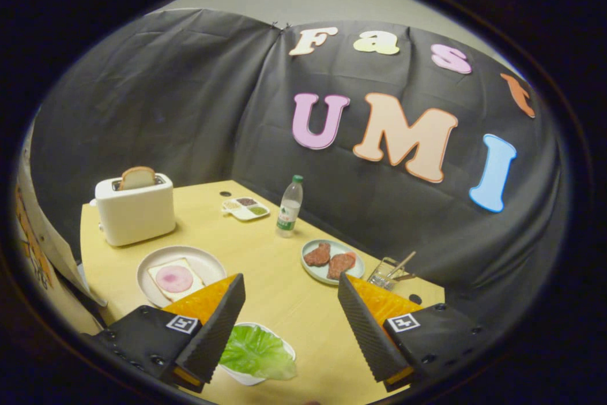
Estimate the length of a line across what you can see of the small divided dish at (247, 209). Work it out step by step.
Real span ≈ 18.3 cm
Opposite edges: (222, 209), (268, 209)
Span in pixels = 268 − 222 = 46 px
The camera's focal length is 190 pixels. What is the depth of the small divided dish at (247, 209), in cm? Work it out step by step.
Distance = focal length × real span / span in pixels = 190 × 18.3 / 46 = 75.6 cm
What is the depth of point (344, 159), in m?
0.70
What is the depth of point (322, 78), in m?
0.65
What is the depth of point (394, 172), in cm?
59.4
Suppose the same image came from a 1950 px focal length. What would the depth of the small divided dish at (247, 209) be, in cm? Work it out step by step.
Distance = focal length × real span / span in pixels = 1950 × 18.3 / 46 = 775.8 cm
